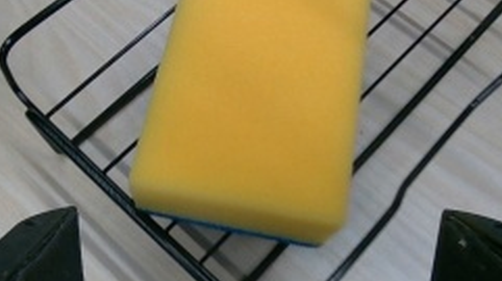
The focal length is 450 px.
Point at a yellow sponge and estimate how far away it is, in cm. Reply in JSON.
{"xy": [242, 167], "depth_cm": 14.4}
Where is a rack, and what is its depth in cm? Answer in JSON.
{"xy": [444, 7], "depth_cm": 24.8}
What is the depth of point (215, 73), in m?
0.155
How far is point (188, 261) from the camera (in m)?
0.166
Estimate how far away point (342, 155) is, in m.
0.148
